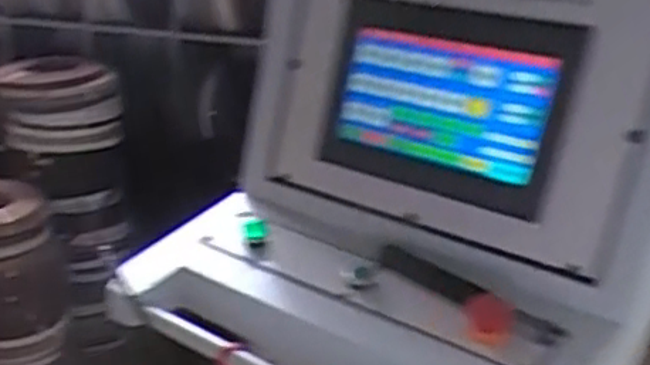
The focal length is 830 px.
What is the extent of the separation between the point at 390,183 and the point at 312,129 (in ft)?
0.468

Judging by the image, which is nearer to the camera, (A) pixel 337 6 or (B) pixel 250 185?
(A) pixel 337 6

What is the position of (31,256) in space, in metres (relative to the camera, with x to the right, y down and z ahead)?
(-0.921, 0.228, 2.513)

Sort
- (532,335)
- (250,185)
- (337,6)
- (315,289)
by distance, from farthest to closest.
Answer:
(250,185), (337,6), (315,289), (532,335)

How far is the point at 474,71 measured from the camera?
919 mm

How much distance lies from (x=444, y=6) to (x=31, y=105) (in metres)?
2.139

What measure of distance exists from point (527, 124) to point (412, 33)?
163 mm

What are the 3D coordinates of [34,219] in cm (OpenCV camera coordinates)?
(-92.3, 11.3, 255.3)

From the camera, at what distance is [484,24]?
90.0 cm

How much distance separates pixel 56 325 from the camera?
2.578 metres

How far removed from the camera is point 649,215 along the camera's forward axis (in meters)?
0.857

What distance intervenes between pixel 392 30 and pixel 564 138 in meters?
0.226

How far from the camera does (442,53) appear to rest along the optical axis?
0.942m

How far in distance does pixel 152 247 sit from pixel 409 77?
35.5 centimetres

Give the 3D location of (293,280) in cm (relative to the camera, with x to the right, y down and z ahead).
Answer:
(-3.7, 11.0, 93.3)

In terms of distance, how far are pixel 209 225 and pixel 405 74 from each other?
0.975ft

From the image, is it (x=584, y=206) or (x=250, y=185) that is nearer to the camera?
(x=584, y=206)

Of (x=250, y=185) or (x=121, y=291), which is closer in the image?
(x=121, y=291)

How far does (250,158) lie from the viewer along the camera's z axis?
1.132 m

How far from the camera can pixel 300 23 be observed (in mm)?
1058

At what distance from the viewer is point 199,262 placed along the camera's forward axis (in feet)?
3.239

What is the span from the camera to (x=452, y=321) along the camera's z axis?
832 millimetres

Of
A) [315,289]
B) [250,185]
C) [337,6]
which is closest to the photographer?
[315,289]
